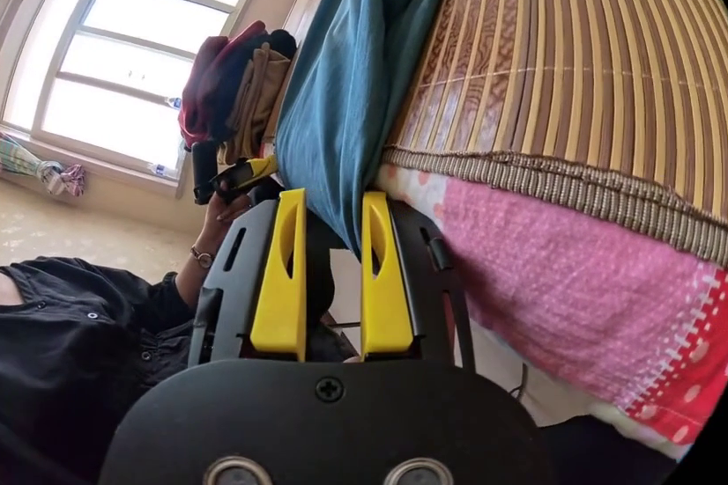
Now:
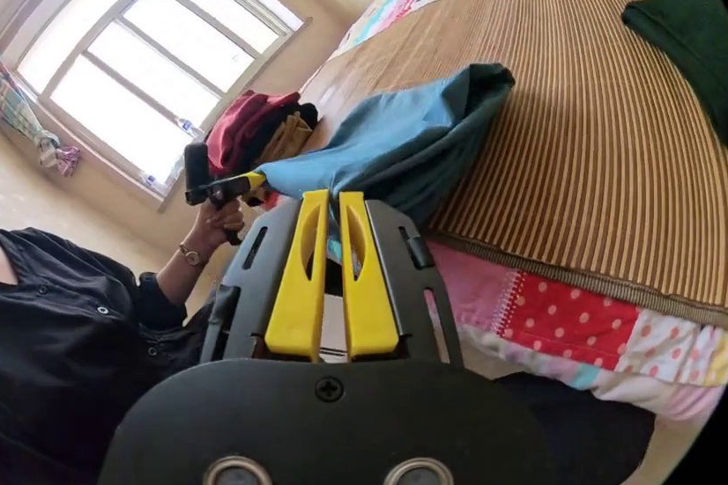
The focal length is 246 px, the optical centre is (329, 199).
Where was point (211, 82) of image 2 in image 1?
[191, 51]
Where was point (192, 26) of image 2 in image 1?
[155, 6]
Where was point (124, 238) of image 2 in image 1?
[150, 234]
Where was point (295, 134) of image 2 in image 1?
[269, 69]
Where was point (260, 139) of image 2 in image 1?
[226, 87]
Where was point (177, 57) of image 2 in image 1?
[149, 41]
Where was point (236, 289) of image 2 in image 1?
on the gripper
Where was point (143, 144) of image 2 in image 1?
[142, 137]
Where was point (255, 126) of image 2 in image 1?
[215, 74]
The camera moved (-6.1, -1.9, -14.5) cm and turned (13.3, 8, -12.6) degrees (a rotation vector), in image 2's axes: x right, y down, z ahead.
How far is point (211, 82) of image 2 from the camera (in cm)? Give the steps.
In image 1: (191, 51)
Lens distortion: too large to triangulate
Depth by eye ~ 163.3 cm
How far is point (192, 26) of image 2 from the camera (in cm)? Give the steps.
In image 1: (155, 6)
Lens distortion: too large to triangulate
Depth by eye ~ 149.5 cm
